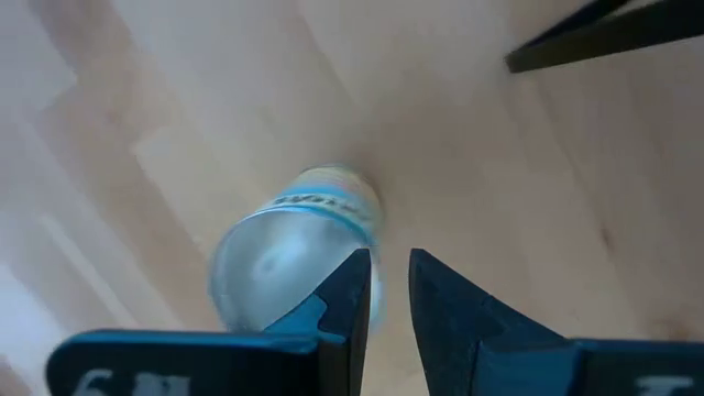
Say whether the can at (293, 259) is less than 10 cm from the pincer tips. Return JSON. Answer: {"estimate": true}
